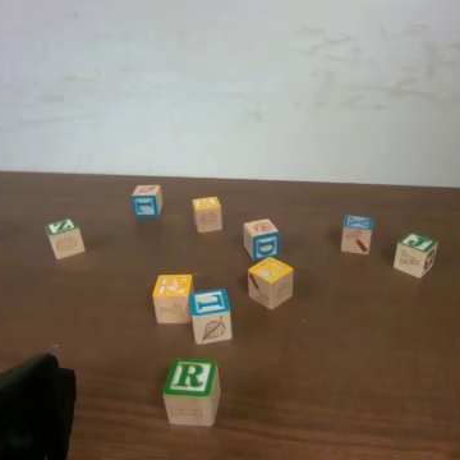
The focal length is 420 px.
Of the two sideways gaps around the small cube at (417, 248), is the gap to the left border the larger one? yes
When the green-bordered cube at (61, 230) is dragged toward the photo's centre, which side of it trails, right or left? left
If the arm slides the small cube at (417, 248) to the right in the image, does that move it toward or away from the green-bordered cube at (61, 230)? away from
